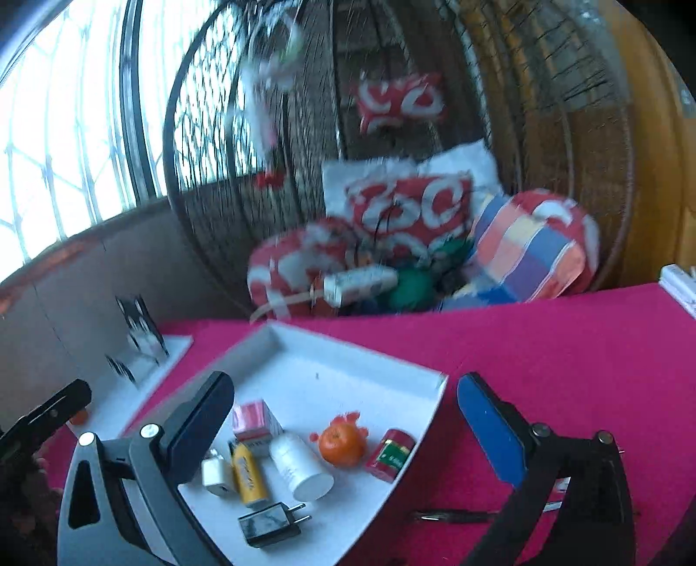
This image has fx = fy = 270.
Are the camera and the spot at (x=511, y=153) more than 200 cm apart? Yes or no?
No.
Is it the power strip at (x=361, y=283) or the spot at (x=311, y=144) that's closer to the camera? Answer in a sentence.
Pretty sure it's the power strip at (x=361, y=283).
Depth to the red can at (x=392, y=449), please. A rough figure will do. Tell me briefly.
Approximately 19 cm.
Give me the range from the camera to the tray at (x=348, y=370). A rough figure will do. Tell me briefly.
30 cm.
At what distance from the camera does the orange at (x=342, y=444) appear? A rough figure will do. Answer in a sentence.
The camera is 20 cm from the orange at (x=342, y=444).
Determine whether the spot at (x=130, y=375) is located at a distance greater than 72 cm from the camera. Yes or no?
No.
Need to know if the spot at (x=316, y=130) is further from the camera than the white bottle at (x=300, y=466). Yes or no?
Yes.
